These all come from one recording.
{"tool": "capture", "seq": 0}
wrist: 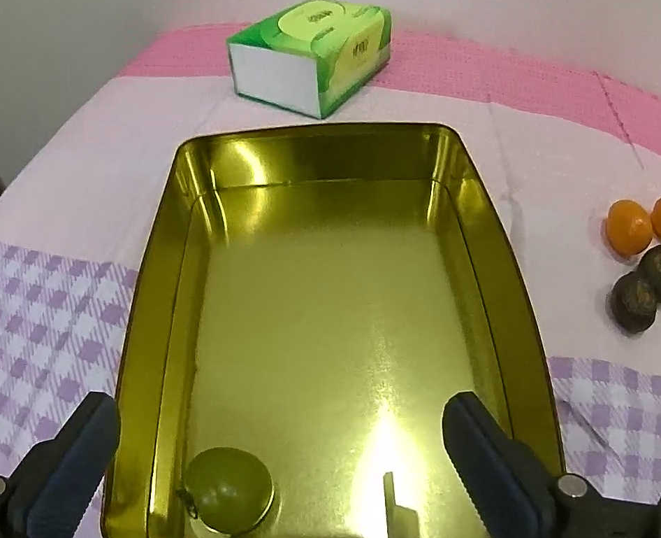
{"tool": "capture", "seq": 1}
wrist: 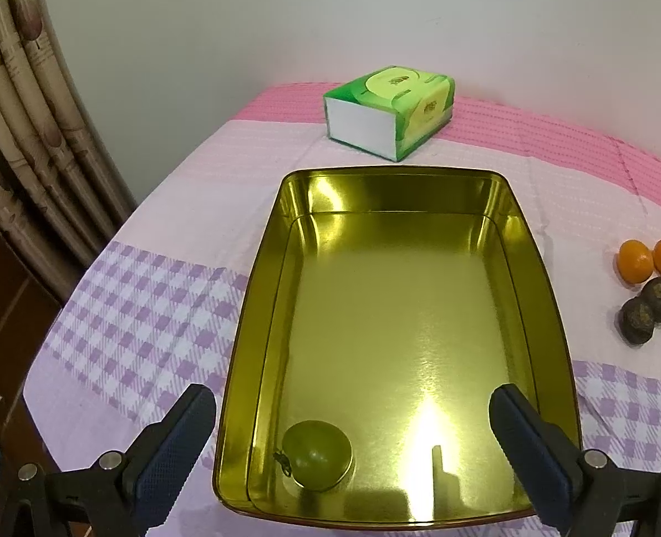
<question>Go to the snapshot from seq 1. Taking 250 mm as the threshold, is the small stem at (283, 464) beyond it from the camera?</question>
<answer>no</answer>
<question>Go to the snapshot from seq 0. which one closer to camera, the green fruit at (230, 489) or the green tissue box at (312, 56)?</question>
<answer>green fruit</answer>
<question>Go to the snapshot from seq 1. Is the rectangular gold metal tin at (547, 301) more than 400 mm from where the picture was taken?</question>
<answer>no</answer>
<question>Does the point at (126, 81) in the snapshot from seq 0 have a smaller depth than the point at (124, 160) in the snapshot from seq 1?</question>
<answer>yes</answer>
